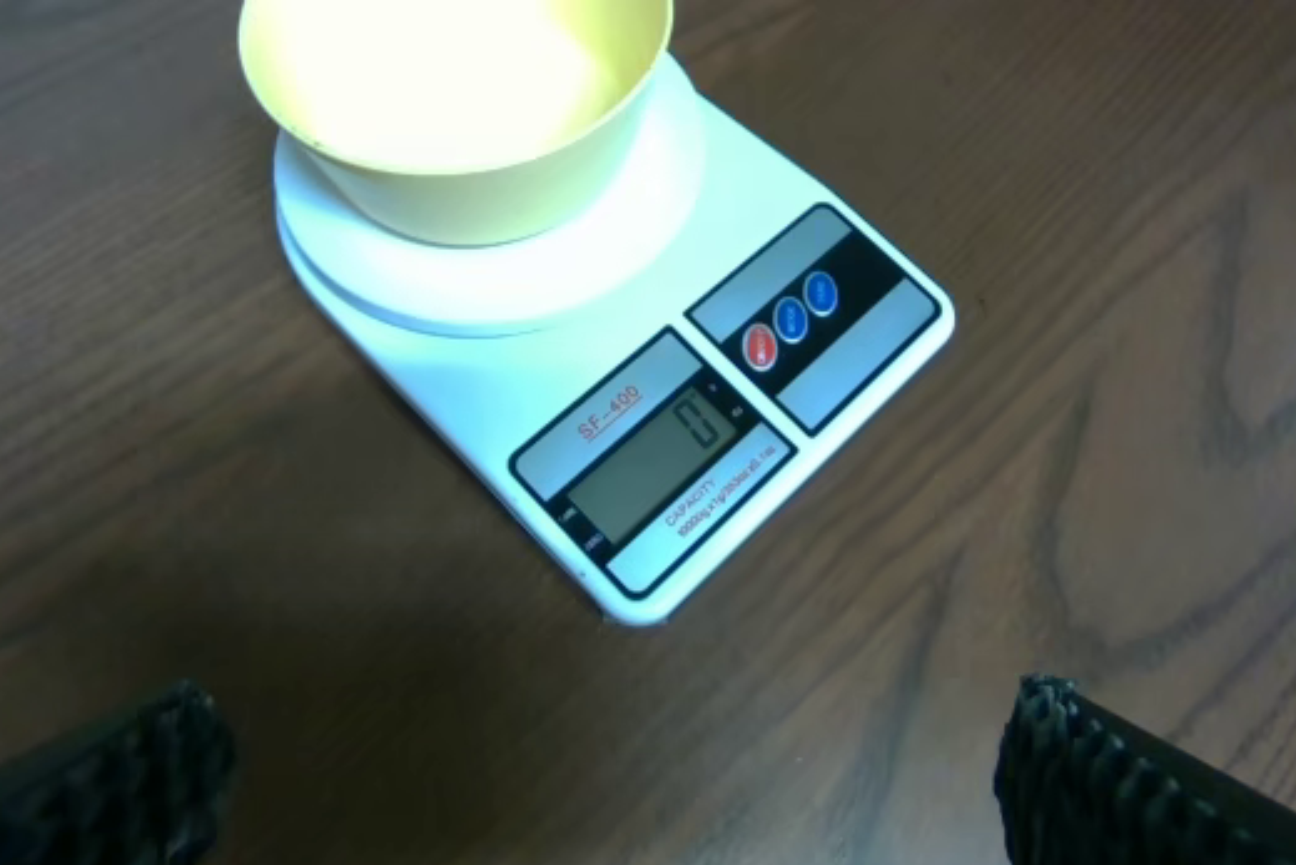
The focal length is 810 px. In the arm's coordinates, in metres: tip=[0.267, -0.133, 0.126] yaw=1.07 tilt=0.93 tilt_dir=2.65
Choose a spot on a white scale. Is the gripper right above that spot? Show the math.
White scale: at (646, 357)
Where the gripper would land: (622, 804)
Gap right in the picture ≈ 0.007 m
Gap up in the picture ≈ 0.123 m
Picture right, in the arm's axes = (cos(yaw), sin(yaw)) = (cos(1.07), sin(1.07)) = (0.480, 0.877)
Picture up, in the arm's axes = (-sin(yaw), cos(yaw)) = (-0.877, 0.480)
Move = gap right × picture right + gap up × picture up = 0.007 × (0.480, 0.877) + 0.123 × (-0.877, 0.480) = (-0.105, 0.065) m
Target = tip + move = (0.267, -0.133) + (-0.105, 0.065) = (0.162, -0.068) m
Length of the move = √((-0.105)² + 0.065²) = 0.123 m
Lined up (within 0.02 m)? 0.123 ≥ 0.02, so no
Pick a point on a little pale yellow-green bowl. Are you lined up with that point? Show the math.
Little pale yellow-green bowl: at (457, 103)
Where the gripper would land: (622, 804)
Gap right in the picture ≈ -0.053 m
Gap up in the picture ≈ 0.197 m
Picture right, in the arm's axes = (cos(yaw), sin(yaw)) = (cos(1.07), sin(1.07)) = (0.480, 0.877)
Picture up, in the arm's axes = (-sin(yaw), cos(yaw)) = (-0.877, 0.480)
Move = gap right × picture right + gap up × picture up = -0.053 × (0.480, 0.877) + 0.197 × (-0.877, 0.480) = (-0.198, 0.048) m
Target = tip + move = (0.267, -0.133) + (-0.198, 0.048) = (0.069, -0.085) m
Length of the move = √((-0.198)² + 0.048²) = 0.204 m
Lined up (within 0.02 m)? 0.204 ≥ 0.02, so no
